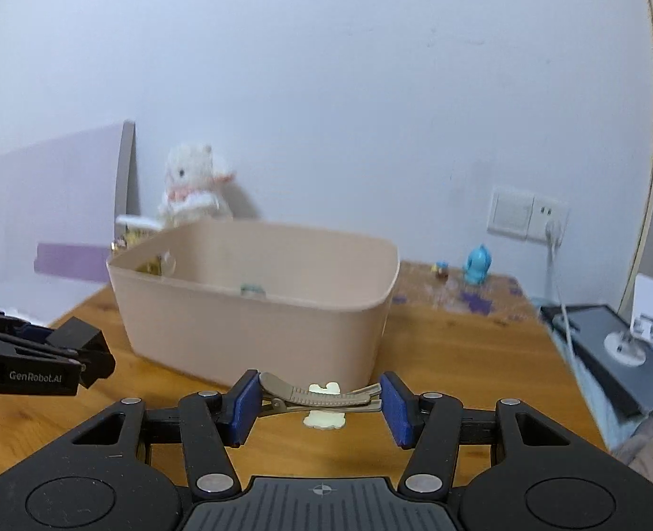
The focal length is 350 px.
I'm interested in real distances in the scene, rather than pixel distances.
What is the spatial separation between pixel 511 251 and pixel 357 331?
536 millimetres

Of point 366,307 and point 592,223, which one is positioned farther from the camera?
point 592,223

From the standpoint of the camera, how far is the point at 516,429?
0.070m

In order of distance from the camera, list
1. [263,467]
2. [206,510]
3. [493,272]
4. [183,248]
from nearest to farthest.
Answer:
[206,510]
[263,467]
[183,248]
[493,272]

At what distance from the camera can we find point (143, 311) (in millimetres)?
311

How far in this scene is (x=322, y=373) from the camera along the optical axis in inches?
11.10

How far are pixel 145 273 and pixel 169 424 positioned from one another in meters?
0.367

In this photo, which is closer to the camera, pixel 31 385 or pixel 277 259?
pixel 31 385

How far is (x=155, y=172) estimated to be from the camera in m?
0.738

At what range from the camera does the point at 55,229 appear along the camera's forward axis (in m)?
0.736

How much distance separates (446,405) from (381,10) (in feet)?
2.282

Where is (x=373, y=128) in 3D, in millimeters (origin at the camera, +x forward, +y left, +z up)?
(629, -88, 260)

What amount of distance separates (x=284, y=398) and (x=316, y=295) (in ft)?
1.129

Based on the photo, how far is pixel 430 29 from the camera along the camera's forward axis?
1.759 ft

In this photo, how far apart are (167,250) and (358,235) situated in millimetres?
252

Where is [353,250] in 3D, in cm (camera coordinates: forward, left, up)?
(44.3, -3.3, 1.9)

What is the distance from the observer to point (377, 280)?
1.425ft

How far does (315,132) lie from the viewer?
65.2cm

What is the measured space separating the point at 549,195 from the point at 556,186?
25 millimetres

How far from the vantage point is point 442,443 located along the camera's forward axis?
6.9cm

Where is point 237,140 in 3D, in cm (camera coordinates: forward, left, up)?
(68.3, 18.0, 25.9)

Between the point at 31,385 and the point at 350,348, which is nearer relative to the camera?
the point at 31,385

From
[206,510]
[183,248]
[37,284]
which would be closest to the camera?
[206,510]
